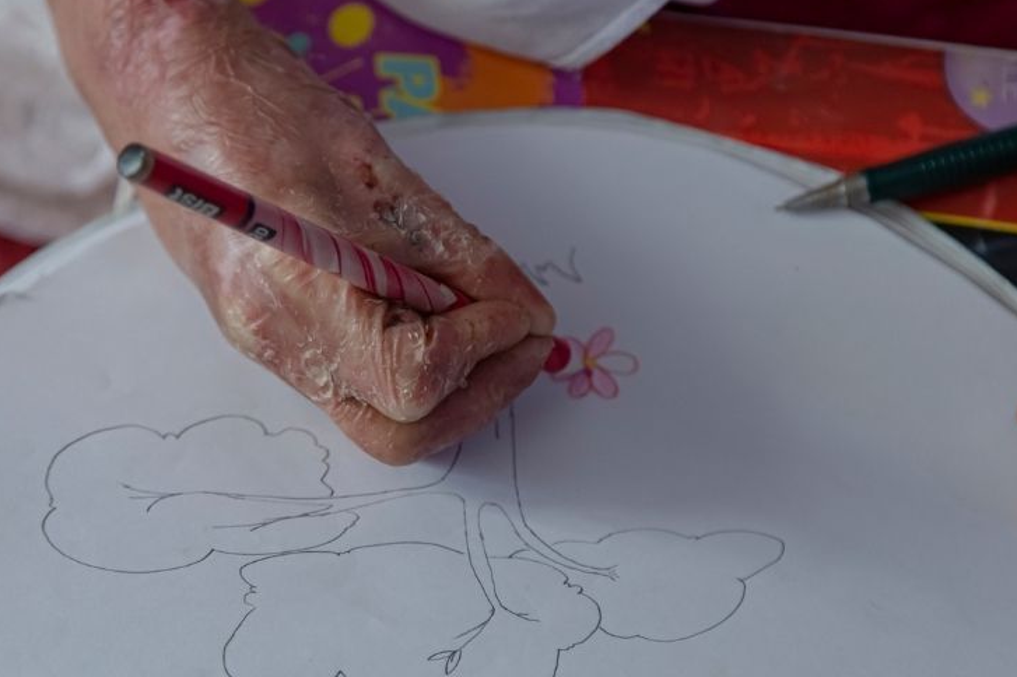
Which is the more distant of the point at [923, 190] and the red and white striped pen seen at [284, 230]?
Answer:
the point at [923, 190]
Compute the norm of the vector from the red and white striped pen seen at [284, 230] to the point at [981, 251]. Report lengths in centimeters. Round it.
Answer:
24 cm
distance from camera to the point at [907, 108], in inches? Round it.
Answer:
24 in
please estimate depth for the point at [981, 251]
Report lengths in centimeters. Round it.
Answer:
59 cm
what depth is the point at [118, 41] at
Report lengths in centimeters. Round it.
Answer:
55 cm
